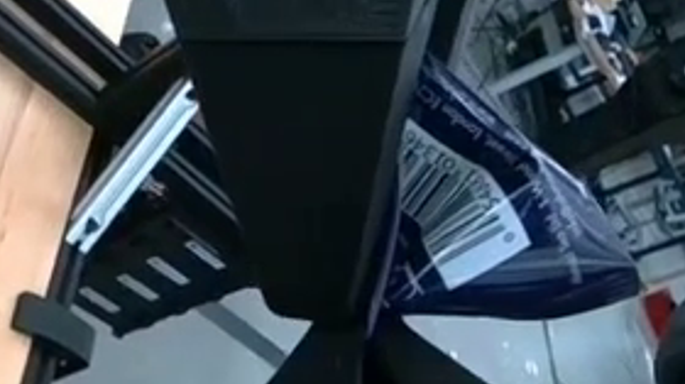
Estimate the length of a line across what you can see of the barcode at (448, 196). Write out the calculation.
True size ≈ 1.2 cm
Edges: (413, 218), (487, 174)
Apparent size = √((487 - 413)² + (218 - 174)²) = 86 px
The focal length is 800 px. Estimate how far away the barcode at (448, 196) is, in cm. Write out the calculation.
Distance from the camera = focal length × true size / apparent size = 800 × 1.2 / 86 = 11.2 cm
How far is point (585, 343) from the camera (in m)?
4.467
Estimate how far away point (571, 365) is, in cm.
409.1
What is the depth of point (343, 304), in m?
0.102
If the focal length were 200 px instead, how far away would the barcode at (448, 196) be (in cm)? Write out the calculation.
Distance from the camera = focal length × true size / apparent size = 200 × 1.2 / 86 = 2.8 cm
